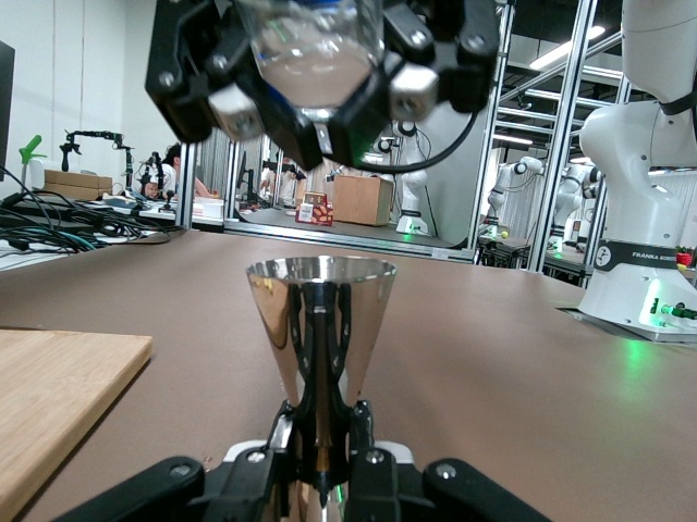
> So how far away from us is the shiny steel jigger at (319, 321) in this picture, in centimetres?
about 11.2 cm
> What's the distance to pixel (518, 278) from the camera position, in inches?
about 49.7 in
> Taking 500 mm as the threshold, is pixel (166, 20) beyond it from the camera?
no
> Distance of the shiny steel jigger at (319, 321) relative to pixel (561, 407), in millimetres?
about 356 mm
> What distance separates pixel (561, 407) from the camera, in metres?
about 0.382 m
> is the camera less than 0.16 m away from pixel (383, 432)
no
